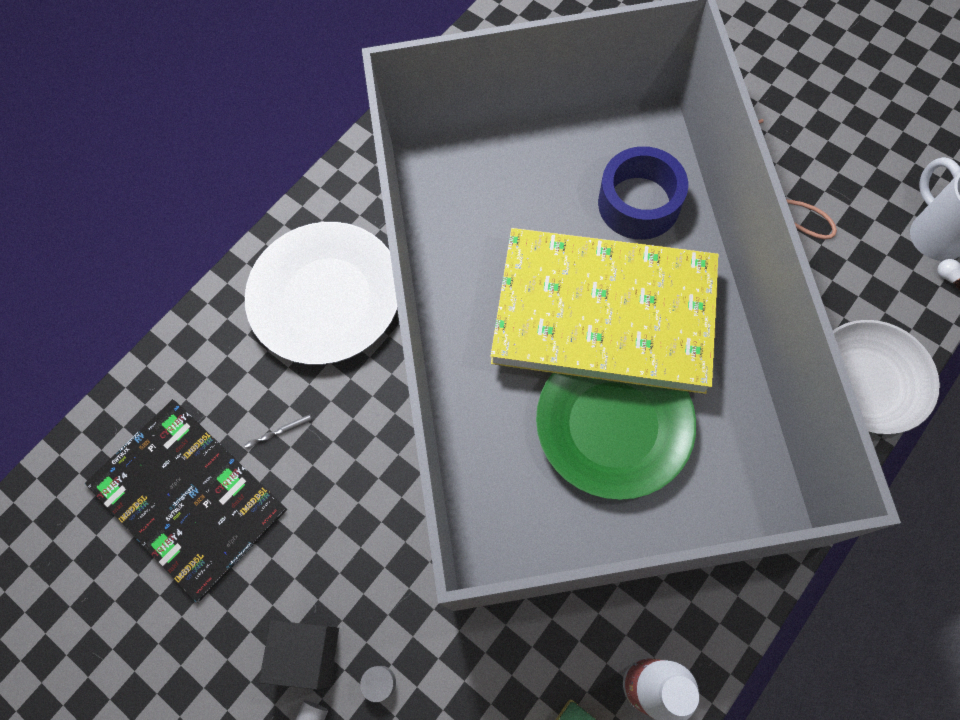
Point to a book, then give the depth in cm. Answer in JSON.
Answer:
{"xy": [607, 310], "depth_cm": 86.1}

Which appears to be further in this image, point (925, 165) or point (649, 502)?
point (925, 165)

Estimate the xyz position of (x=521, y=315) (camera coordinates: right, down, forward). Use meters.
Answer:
(0.047, -0.050, 0.861)

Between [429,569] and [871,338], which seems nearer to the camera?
[429,569]

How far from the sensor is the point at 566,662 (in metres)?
0.781

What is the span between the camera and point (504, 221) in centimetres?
96.0

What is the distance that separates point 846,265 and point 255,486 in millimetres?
742

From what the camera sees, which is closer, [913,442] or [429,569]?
[429,569]

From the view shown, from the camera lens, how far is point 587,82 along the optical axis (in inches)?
37.60

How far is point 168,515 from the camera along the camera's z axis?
0.841 m

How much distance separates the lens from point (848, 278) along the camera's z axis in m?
0.916

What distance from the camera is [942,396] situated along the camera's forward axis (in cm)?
181.2

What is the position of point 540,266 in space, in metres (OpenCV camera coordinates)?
(0.070, -0.108, 0.883)

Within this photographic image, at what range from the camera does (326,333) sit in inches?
36.05

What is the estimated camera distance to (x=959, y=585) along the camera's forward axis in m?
1.132

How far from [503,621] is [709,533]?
0.783 ft

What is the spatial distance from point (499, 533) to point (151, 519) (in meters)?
0.384

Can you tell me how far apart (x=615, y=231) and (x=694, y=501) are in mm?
341
